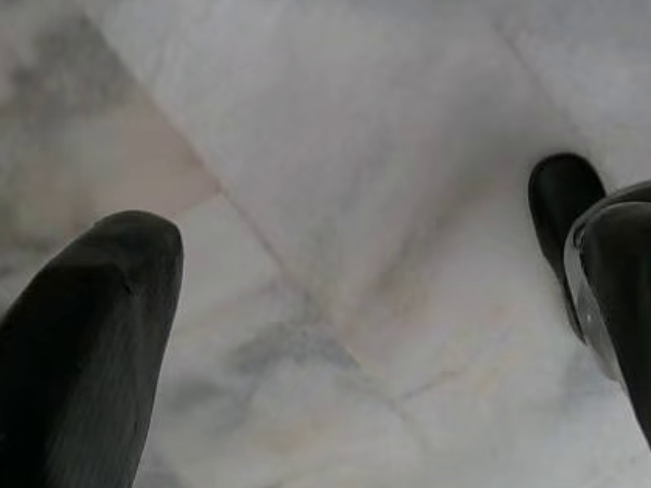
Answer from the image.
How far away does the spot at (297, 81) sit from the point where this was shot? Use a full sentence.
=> Looking through the camera, the spot at (297, 81) is about 63.2 centimetres away.
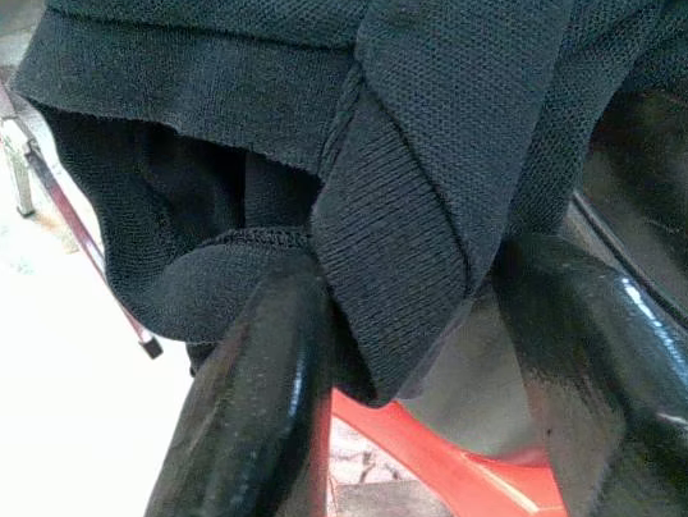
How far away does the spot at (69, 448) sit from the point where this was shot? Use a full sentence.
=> Looking through the camera, the spot at (69, 448) is about 75.1 centimetres away.
